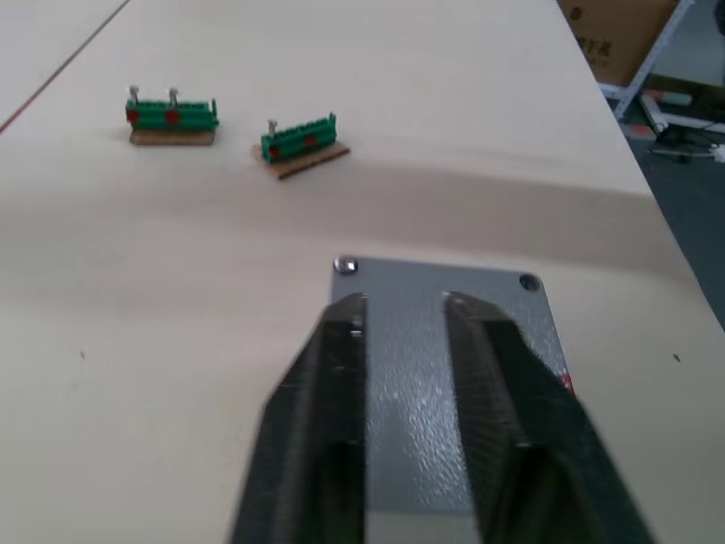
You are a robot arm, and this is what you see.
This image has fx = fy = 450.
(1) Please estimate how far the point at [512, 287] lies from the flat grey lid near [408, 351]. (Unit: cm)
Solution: 4.7 centimeters
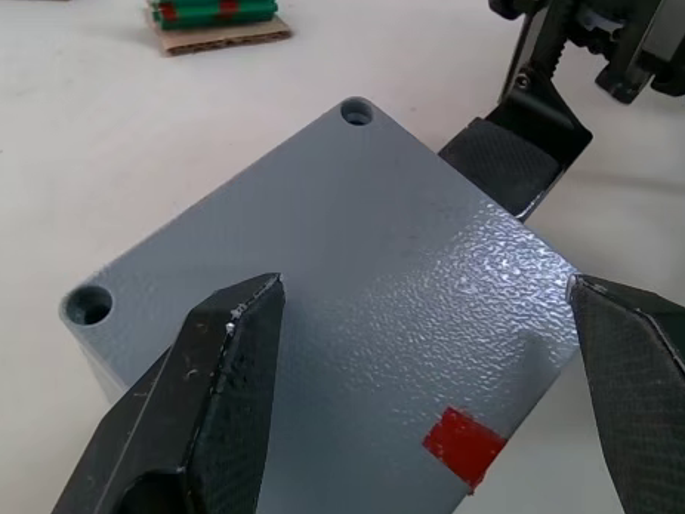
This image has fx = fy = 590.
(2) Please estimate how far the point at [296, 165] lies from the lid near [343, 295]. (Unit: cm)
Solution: 2.9 centimeters
